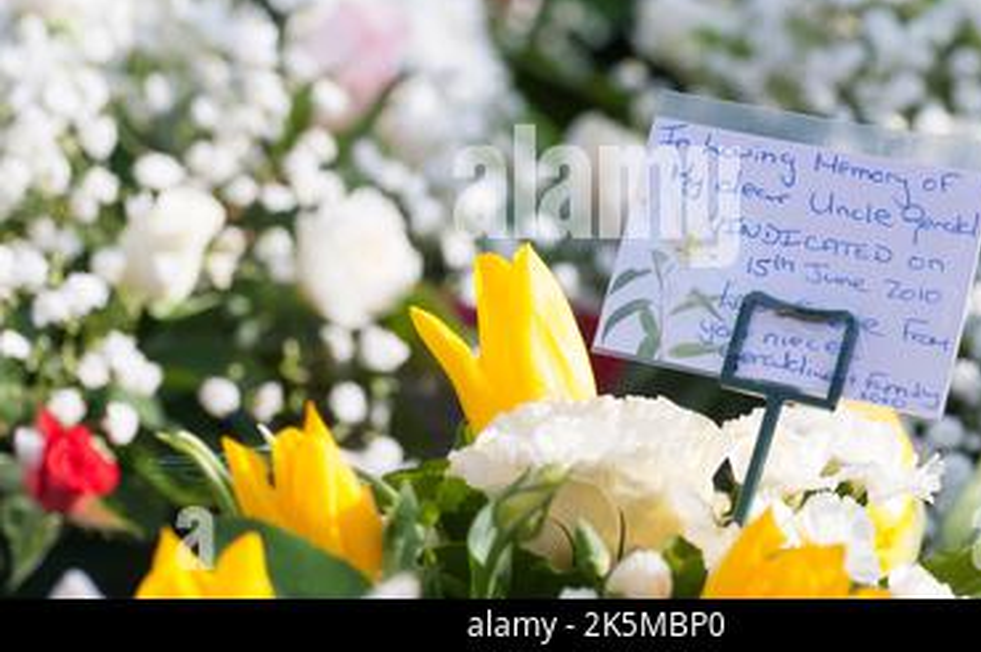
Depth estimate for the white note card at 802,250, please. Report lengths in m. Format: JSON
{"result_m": 0.900}
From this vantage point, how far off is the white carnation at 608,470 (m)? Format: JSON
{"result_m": 0.844}
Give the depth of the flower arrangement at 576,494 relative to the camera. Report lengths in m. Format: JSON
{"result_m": 0.849}
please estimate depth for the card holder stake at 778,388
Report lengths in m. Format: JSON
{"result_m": 0.895}
